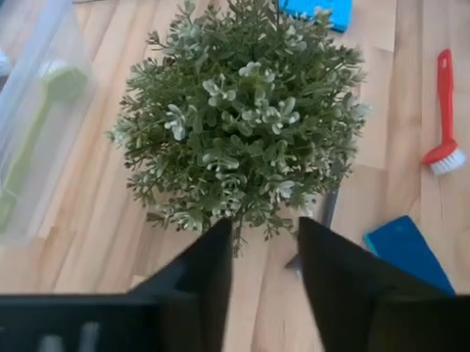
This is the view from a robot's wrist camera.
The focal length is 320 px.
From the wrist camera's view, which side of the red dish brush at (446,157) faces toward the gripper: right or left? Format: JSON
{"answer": "left"}
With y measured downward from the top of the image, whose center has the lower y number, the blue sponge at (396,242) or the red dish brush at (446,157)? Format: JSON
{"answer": "the red dish brush"}
